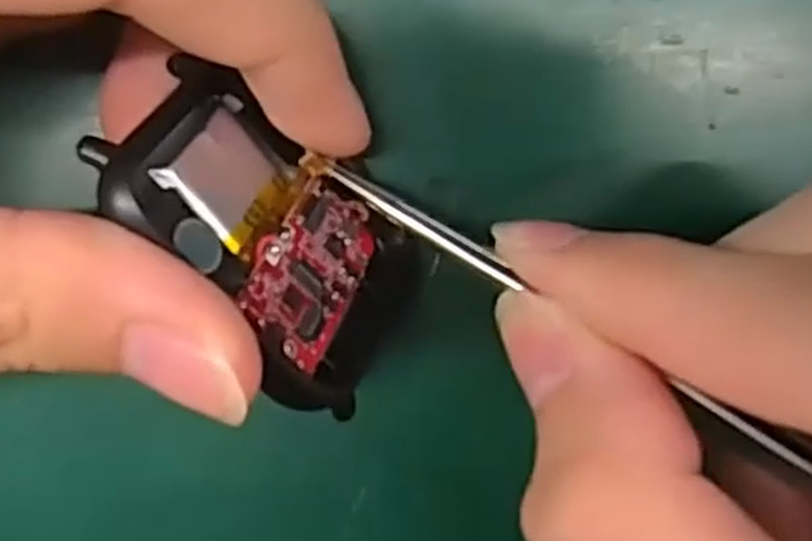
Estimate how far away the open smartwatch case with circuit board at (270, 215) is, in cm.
13.3
